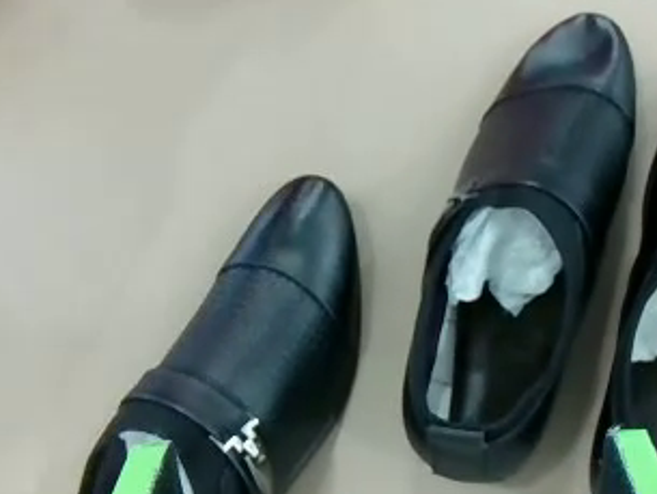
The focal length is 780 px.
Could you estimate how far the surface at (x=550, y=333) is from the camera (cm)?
35.6 centimeters or so.
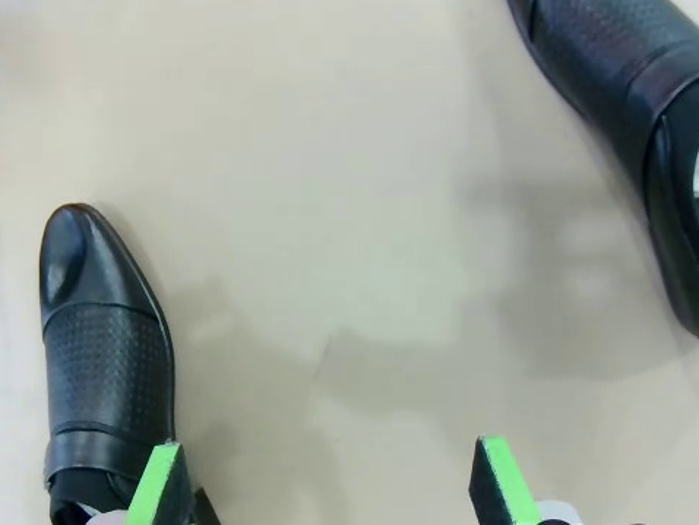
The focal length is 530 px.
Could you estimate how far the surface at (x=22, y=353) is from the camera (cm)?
34.1 centimeters or so.
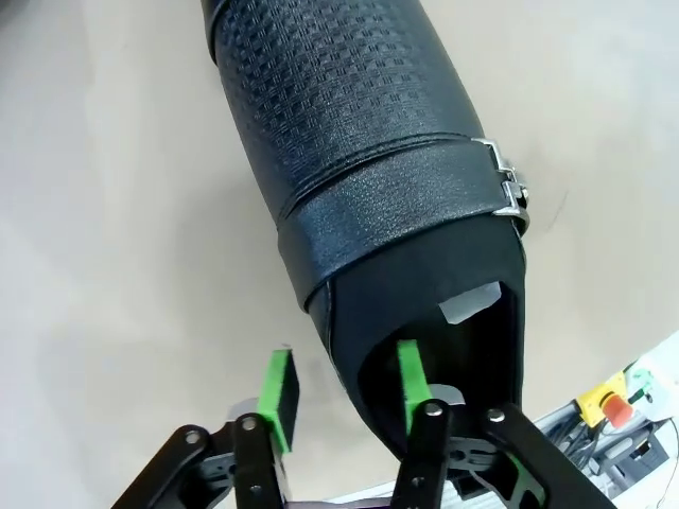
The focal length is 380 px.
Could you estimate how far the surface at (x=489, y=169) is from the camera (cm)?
10.2 centimeters or so.
